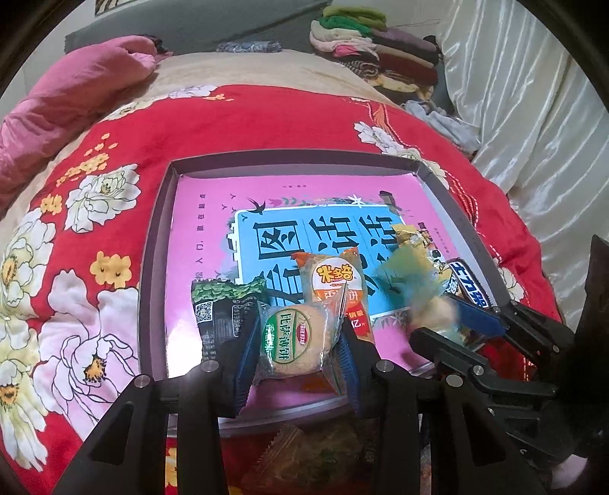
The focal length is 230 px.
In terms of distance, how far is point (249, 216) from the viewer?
20.4 centimetres

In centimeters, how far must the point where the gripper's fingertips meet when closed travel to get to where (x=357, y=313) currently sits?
3.7

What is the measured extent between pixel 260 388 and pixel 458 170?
45.0cm

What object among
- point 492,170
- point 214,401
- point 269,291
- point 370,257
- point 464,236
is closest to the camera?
point 214,401

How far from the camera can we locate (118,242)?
15.3 cm

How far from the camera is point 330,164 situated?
0.249 m

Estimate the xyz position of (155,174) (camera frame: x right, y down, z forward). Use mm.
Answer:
(-162, -96, 215)

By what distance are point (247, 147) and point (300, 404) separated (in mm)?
285

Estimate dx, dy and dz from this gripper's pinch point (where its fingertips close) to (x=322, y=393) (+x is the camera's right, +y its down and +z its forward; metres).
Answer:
(0.014, 0.049, 0.000)

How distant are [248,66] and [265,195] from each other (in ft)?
2.648

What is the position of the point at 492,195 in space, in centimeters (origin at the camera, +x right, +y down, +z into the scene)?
(34.0, -11.6, 30.0)

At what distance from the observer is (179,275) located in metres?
0.161

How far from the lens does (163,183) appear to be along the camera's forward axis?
175mm

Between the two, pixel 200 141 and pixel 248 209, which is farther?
pixel 200 141

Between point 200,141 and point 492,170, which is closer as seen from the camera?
point 200,141

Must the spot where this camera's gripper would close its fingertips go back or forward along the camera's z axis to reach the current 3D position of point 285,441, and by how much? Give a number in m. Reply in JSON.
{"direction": "back", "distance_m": 0.045}

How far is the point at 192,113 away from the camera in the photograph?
315mm

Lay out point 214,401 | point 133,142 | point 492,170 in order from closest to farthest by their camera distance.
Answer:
point 214,401, point 133,142, point 492,170

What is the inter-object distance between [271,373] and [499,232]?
1.164 feet

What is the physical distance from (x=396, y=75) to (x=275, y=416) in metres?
1.842

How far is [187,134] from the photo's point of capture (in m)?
0.275

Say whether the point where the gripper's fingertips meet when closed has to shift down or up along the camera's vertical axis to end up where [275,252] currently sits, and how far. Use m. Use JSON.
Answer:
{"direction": "up", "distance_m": 0.041}

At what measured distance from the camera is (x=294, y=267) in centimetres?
18.1

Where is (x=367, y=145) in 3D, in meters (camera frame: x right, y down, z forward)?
(0.106, -0.182, 0.328)

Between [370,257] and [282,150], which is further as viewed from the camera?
[282,150]

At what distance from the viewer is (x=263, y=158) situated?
225 mm

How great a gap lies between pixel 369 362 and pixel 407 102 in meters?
1.728
